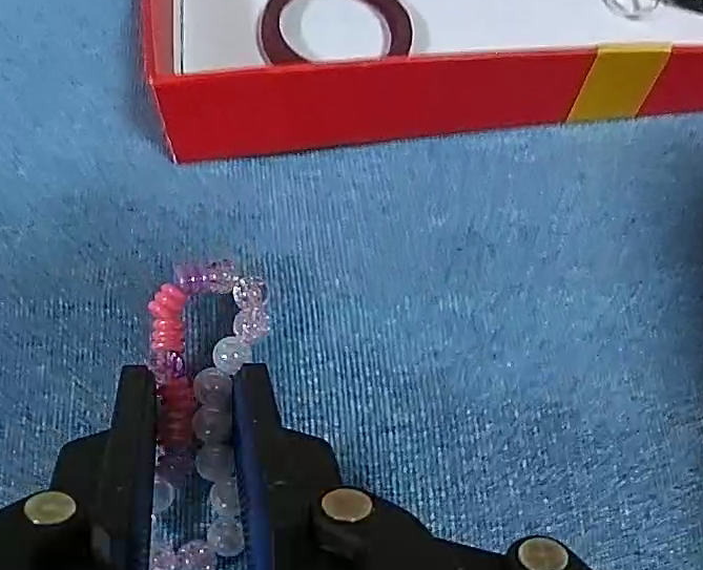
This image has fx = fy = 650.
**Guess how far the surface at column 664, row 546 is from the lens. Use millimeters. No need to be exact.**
123 millimeters

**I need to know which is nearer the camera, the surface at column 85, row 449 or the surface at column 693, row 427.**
The surface at column 85, row 449

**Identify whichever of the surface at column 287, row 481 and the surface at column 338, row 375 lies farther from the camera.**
The surface at column 338, row 375

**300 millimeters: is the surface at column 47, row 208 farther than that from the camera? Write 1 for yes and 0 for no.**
0

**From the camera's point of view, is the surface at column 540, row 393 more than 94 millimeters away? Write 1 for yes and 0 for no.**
1

